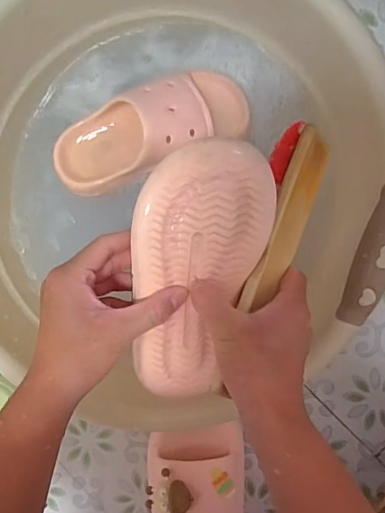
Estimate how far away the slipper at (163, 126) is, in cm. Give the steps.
Edges: (54, 166), (242, 92)
Physical span across the view ~ 19.4 cm
Apparent span = sqrt((242 - 54)**2 + (166 - 92)**2) = 202 px
Focal length ~ 450 px
Depth = focal length * physical span / apparent span = 450 * 19.4 / 202 = 43.2 cm
